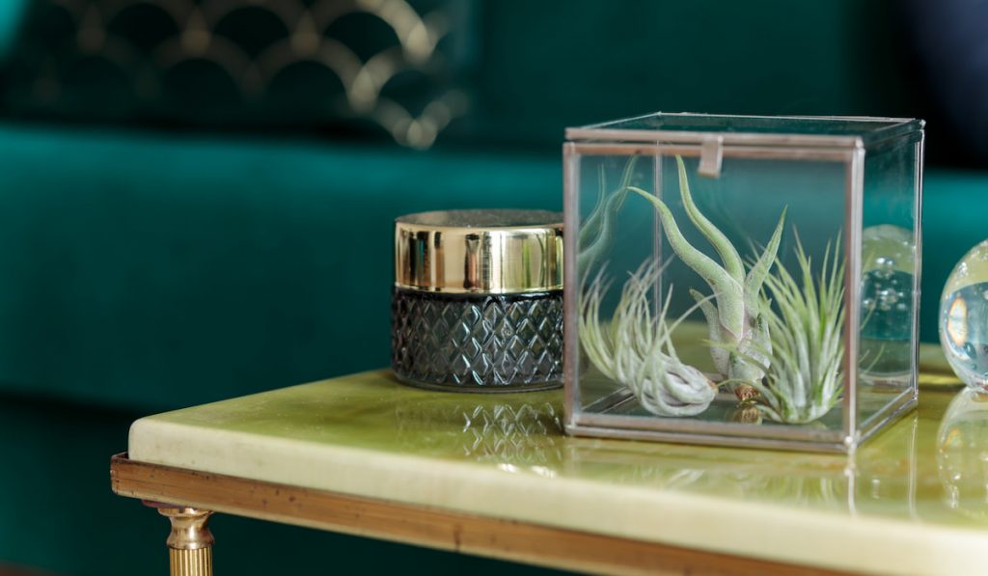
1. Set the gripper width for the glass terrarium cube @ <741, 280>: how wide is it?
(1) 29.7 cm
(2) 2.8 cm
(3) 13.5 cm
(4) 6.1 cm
(3)
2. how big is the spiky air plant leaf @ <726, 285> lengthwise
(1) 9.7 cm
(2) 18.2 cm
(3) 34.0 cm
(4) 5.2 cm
(1)
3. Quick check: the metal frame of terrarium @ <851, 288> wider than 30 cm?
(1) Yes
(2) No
(2)
